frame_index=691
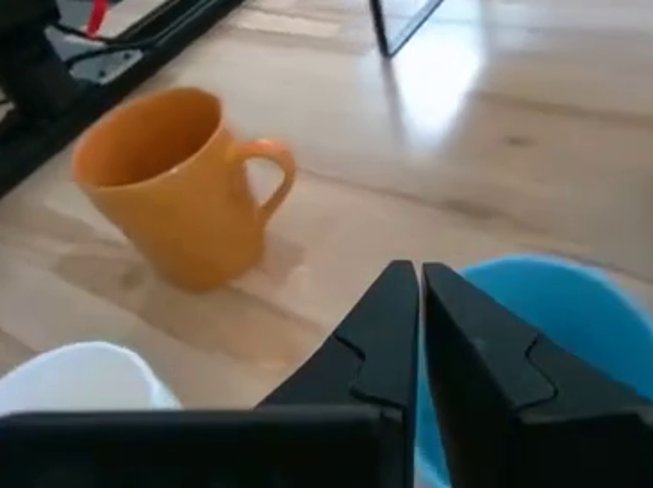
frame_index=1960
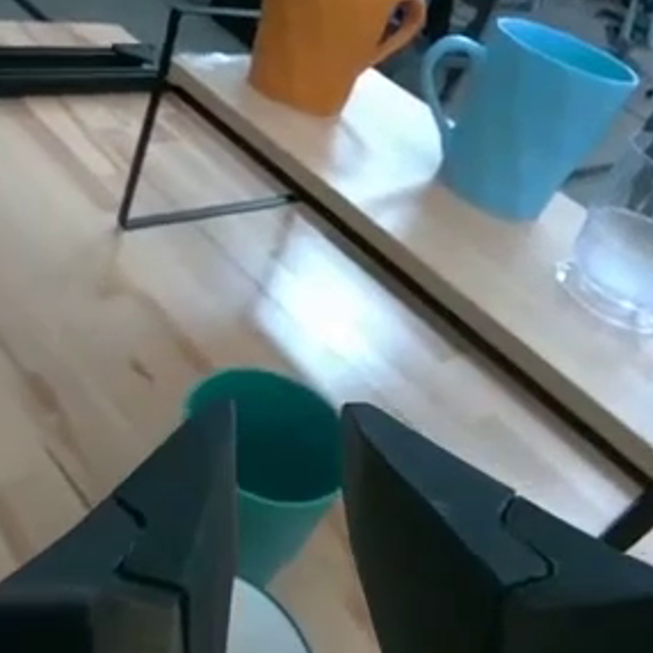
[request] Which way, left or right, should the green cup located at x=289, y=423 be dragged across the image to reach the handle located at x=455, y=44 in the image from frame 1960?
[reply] right
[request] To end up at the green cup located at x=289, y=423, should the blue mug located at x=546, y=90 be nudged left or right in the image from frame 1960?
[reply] left
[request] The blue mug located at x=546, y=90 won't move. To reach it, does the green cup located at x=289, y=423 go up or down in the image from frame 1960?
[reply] up
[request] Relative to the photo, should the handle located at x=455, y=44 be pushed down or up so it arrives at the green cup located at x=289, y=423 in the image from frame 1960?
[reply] down
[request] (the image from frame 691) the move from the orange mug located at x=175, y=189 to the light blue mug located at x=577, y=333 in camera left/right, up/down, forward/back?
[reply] 17.4 centimeters right, 5.2 centimeters down, 7.8 centimeters back
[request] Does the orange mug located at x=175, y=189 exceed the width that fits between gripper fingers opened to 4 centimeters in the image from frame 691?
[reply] yes
